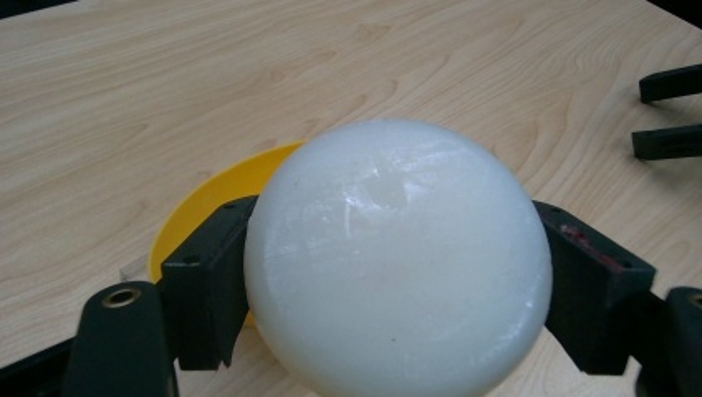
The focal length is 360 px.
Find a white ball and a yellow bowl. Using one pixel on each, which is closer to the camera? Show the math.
White ball: pixel (398, 265), depth ~ 6.4 cm
Yellow bowl: pixel (240, 181), depth ~ 17.9 cm
Depths: 6.4 < 17.9
Closer: white ball
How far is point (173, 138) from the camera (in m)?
0.250
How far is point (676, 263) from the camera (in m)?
0.232
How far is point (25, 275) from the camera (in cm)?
19.3
